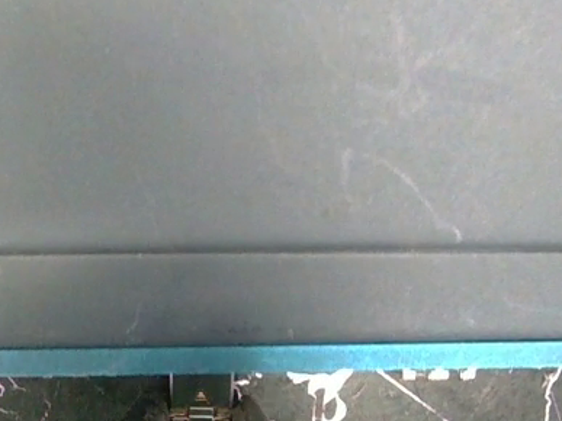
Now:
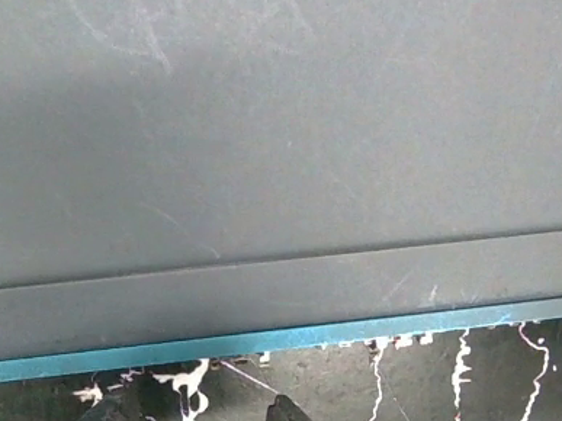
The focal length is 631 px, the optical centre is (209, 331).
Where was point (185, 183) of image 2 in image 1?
[438, 136]
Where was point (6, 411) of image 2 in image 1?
[106, 399]
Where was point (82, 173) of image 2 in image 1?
[306, 107]
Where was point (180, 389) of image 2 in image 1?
[316, 393]
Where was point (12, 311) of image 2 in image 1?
[180, 284]
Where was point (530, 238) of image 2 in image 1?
out of view
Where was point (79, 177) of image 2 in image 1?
[301, 113]
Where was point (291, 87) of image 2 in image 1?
out of view
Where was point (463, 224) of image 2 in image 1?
out of view
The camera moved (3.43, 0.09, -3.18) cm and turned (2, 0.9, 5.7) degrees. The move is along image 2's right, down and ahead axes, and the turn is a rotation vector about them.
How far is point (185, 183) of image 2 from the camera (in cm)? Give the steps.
In image 1: (438, 136)
Lens distortion: small
Corrected for the turn = (438, 136) rotated by (-2, -0.9, -5.7) degrees = (405, 140)
Shift in x = 405 − 185 = 220 px
Pixels from centre = 405 − 209 = 196 px
Depth = (focal length × move right − pixels from centre × move ahead) / shift = (631 × 3.43 − 196 × (-3.18)) / 220 = (2164.33 − (-623.28)) / 220 = 2787.61 / 220 = 12.7 cm
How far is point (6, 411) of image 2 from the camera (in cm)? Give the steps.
In image 1: (106, 399)
Lens distortion: small
Corrected for the turn = (106, 399) rotated by (-2, -0.9, -5.7) degrees = (104, 432)
Shift in x = 104 − 6 = 98 px
Pixels from centre = 104 − 209 = -105 px
Depth = (focal length × move right − pixels from centre × move ahead) / shift = (631 × 3.43 − (-105) × (-3.18)) / 98 = (2164.33 − 333.9) / 98 = 1830.43 / 98 = 18.7 cm
